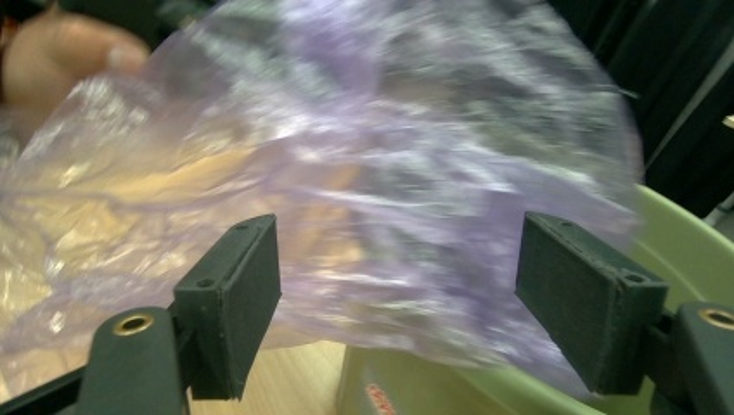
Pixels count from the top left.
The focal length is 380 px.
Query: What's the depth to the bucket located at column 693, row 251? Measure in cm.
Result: I'd estimate 22.3cm.
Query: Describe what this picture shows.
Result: A hand at the upper left is near a crumpled, see-through purple plastic sheet or bag, which is in front of a light green container, with two dark gripper jaws in the foreground.
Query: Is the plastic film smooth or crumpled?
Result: The plastic film is crumpled.
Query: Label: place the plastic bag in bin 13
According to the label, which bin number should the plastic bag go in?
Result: The plastic bag should go in bin 13.
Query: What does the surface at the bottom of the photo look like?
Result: It is a light tan surface that looks like wood.
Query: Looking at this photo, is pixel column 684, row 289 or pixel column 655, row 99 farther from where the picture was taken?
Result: Pixel column 655, row 99, by depth.
